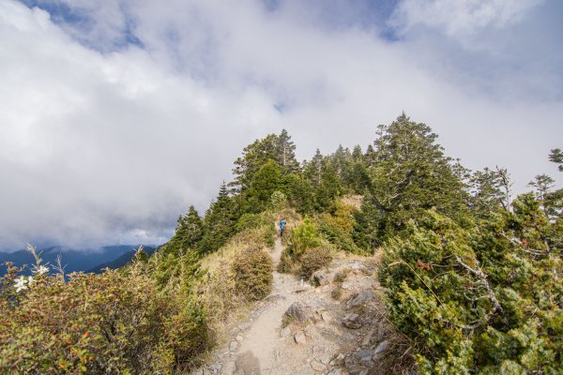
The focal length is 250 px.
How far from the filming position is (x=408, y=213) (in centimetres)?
2228

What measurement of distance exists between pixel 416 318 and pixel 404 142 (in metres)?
34.0

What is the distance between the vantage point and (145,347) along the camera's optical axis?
3955 millimetres

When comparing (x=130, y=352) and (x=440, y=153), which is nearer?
(x=130, y=352)

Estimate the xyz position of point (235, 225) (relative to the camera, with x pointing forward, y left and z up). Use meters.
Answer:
(25.61, 4.75, -3.88)

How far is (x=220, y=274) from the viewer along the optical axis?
29.8 ft

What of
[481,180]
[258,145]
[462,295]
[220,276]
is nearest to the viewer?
[462,295]

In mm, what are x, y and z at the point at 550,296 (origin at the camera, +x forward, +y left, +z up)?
(2414, -2589, -1053)

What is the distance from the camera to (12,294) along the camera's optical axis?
3.24 m

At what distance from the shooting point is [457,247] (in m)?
3.25

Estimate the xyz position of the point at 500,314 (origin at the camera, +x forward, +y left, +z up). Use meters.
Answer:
(2.71, -2.37, -1.37)

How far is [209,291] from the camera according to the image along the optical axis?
8219mm

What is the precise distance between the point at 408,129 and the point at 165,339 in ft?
130

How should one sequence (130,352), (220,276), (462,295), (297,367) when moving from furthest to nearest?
(220,276) > (297,367) > (130,352) > (462,295)

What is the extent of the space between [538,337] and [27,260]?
5.75 metres

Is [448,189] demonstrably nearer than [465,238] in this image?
No

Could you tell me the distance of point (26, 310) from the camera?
8.95ft

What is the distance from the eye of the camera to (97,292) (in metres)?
3.24

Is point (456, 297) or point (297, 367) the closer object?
point (456, 297)

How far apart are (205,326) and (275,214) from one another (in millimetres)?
18670

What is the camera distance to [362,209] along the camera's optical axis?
846 inches

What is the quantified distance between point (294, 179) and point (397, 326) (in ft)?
93.8

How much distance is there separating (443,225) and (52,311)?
5264 mm
